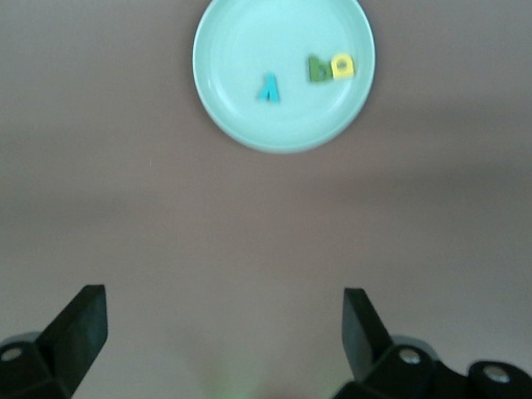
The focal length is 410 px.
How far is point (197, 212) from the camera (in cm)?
51.9
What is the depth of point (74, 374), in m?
0.123
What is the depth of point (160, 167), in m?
0.504
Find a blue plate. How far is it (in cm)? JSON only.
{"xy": [281, 15], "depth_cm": 44.2}
